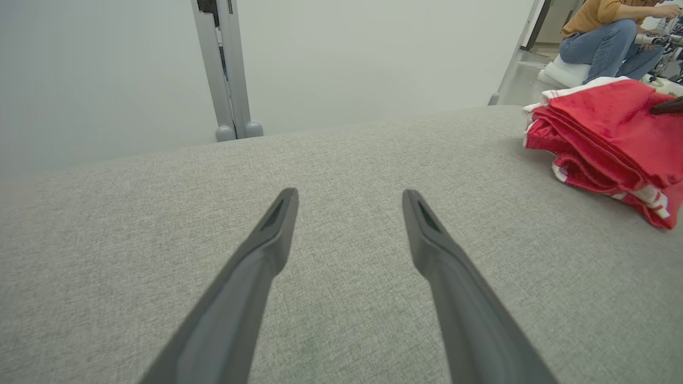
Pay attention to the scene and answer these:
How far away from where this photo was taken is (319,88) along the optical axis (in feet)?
2.17

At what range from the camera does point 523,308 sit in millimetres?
167

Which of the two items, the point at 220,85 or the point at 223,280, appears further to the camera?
the point at 220,85

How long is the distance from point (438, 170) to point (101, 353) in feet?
0.97

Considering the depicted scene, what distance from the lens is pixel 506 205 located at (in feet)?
0.80

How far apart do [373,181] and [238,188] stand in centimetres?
12.7

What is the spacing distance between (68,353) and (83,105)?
1.737ft

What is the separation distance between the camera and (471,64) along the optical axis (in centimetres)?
86.8

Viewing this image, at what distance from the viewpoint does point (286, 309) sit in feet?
0.50

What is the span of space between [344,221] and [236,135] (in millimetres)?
523

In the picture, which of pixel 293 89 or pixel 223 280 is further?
pixel 293 89

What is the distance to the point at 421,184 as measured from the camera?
25.8cm

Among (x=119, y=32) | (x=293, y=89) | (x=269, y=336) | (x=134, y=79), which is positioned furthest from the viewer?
(x=293, y=89)

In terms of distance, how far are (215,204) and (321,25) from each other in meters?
0.52

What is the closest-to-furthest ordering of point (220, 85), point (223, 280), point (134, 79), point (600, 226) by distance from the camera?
1. point (223, 280)
2. point (600, 226)
3. point (134, 79)
4. point (220, 85)

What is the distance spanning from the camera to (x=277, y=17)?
1.740ft

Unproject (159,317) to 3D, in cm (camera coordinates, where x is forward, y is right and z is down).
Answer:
(14.2, -10.4, 7.6)

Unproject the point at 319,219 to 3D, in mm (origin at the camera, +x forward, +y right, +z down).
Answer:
(210, -18, 30)

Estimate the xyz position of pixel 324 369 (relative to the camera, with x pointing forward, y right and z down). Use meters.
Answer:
(0.130, -0.010, 0.096)

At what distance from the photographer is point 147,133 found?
53.6 cm

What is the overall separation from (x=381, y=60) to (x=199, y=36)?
0.44 metres

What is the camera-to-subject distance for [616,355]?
149 millimetres

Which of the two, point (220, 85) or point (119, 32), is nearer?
point (119, 32)
